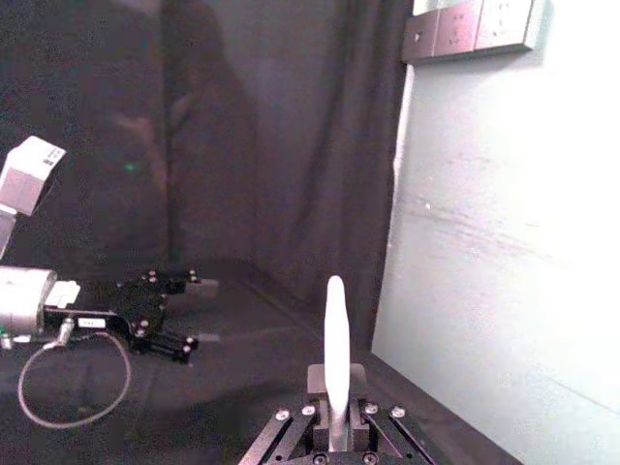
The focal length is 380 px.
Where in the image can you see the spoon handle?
(336, 334)

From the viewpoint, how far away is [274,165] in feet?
2.740

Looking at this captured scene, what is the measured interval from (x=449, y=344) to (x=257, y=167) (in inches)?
21.66

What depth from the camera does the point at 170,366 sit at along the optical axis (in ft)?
1.512

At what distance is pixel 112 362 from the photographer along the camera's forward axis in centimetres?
45.5

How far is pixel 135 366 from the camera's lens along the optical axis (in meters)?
0.454

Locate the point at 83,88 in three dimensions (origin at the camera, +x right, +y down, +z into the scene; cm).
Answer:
(-39.4, -25.4, 66.1)

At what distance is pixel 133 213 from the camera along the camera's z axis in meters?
0.759

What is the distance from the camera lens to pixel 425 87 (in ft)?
2.656

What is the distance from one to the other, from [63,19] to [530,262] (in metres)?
0.879

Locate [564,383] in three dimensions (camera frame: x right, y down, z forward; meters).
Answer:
(0.412, 0.242, 0.610)

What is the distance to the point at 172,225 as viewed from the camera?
80.1 cm

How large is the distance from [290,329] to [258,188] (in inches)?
14.45

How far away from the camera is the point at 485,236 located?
712 millimetres

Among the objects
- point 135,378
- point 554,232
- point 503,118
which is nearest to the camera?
point 135,378

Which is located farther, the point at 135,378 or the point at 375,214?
the point at 375,214

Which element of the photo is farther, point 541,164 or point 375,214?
point 375,214

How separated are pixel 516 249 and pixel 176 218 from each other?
659mm
